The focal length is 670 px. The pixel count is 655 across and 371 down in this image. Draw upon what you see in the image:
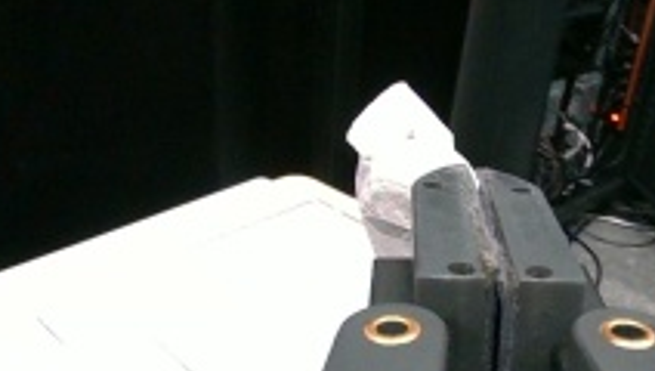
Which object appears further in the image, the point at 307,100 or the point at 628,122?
the point at 628,122

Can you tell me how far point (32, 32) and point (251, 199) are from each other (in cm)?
77.0

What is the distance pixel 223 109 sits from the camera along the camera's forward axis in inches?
61.04

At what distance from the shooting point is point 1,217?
131.9cm

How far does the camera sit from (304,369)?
459 millimetres

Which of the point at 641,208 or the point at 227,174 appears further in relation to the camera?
the point at 641,208

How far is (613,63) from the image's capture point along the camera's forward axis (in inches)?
75.59

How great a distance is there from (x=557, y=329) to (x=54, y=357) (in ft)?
1.509

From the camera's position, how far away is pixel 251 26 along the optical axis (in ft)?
5.015

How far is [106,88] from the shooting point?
1.367 meters

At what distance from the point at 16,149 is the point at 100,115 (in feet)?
0.526

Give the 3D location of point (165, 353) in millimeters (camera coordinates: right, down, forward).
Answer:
(-109, 116, 476)

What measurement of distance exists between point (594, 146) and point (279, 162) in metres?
0.934

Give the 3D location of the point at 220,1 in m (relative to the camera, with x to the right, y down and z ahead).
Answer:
(-0.217, -0.385, 1.460)

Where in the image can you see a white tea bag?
[397, 149]

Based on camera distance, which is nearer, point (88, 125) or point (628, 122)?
point (88, 125)

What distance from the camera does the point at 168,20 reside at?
1404mm

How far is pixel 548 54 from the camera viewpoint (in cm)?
149.5
